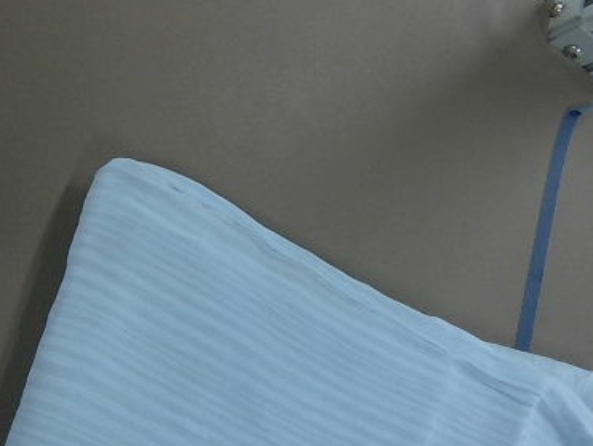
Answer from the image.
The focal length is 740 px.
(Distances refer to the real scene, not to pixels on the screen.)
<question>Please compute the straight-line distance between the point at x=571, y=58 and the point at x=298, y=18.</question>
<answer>Approximately 18.2 centimetres.</answer>
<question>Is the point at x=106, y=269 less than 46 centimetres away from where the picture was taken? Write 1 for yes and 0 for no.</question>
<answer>1</answer>
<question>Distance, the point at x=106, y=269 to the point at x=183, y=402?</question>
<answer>Approximately 5.5 centimetres.</answer>
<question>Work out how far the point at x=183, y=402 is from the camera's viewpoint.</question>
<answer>Approximately 27.0 centimetres.</answer>
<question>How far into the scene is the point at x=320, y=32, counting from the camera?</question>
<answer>Approximately 34.1 centimetres.</answer>
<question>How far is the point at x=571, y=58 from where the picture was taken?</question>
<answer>Approximately 43.0 centimetres.</answer>
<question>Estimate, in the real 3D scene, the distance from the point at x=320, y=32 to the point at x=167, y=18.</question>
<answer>Approximately 7.8 centimetres.</answer>
